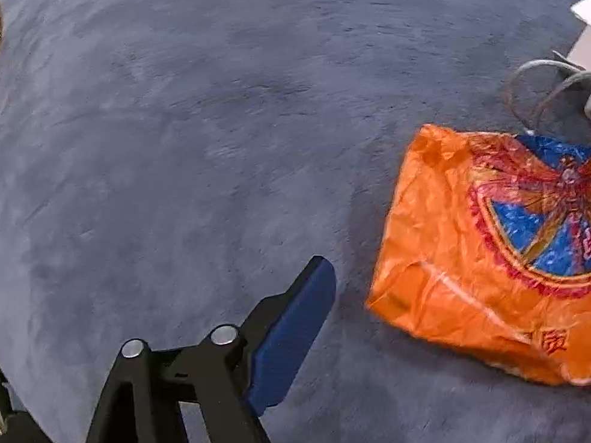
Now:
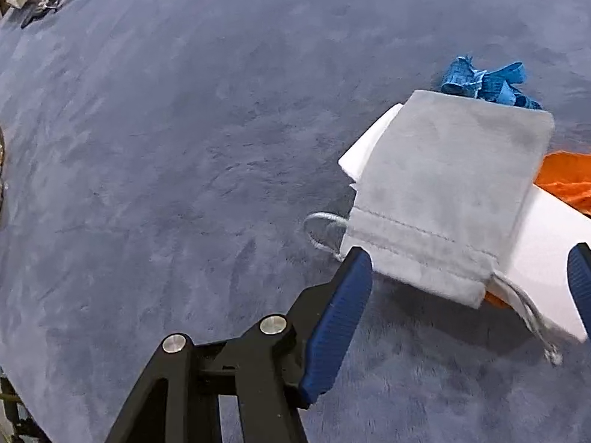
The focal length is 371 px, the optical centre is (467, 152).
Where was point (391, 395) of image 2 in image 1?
hidden
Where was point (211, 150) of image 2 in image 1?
[320, 6]
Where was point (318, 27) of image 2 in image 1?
out of view
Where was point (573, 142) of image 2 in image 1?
out of view
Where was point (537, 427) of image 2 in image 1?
out of view
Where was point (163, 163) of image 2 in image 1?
[238, 20]
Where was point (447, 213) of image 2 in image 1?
out of view
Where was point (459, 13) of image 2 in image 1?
out of view
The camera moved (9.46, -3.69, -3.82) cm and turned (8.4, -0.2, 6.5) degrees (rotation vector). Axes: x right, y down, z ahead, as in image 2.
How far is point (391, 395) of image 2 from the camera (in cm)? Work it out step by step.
In image 1: hidden, so can't triangulate
Depth by eye ≈ 15.7 cm
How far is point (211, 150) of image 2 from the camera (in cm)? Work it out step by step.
In image 1: (320, 6)
Lens distortion: too large to triangulate
Depth by eye ≈ 20.6 cm
